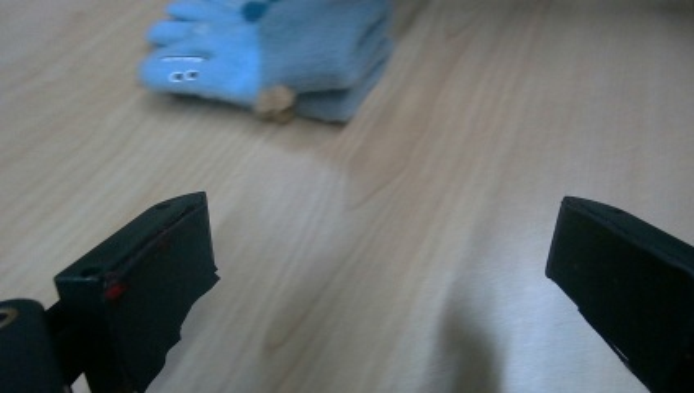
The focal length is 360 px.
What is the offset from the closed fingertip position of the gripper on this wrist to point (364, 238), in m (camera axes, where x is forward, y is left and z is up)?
(0.022, 0.003, -0.008)

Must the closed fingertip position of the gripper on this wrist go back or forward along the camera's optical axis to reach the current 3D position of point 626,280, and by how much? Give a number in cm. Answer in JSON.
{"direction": "back", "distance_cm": 4.6}

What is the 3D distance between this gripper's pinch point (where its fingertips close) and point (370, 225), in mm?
26

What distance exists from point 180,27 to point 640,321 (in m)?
0.222

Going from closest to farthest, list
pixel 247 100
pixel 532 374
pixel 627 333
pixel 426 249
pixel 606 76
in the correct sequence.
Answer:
1. pixel 627 333
2. pixel 532 374
3. pixel 426 249
4. pixel 247 100
5. pixel 606 76

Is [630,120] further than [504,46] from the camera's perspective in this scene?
No

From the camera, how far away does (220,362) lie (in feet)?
0.369

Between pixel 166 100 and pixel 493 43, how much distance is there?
18.1 centimetres

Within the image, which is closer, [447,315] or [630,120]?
[447,315]

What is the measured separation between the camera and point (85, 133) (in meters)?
0.169

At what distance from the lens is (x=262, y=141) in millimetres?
164

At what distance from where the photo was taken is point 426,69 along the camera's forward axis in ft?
0.623

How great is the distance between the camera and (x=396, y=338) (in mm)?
116

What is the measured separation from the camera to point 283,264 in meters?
0.130

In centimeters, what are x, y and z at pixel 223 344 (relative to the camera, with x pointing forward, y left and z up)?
(11.5, 4.0, -4.8)

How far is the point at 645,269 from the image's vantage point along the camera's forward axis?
6.4cm

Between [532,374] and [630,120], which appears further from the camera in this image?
[630,120]

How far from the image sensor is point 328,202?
0.145 m

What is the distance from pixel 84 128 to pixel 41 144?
0.019 m

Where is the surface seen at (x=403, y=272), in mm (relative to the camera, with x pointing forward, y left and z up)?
(128, -20, -27)

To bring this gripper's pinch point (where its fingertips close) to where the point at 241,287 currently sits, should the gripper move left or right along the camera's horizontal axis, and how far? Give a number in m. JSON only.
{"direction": "left", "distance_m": 0.047}

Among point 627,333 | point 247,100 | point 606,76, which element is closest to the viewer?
point 627,333

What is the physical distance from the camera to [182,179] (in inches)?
6.02

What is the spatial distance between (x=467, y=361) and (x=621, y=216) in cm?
6.4

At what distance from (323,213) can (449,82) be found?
0.100 metres

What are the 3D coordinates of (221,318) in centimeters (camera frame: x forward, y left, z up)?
(12.0, 4.2, -4.1)

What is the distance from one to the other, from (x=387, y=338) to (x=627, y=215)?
0.075 meters
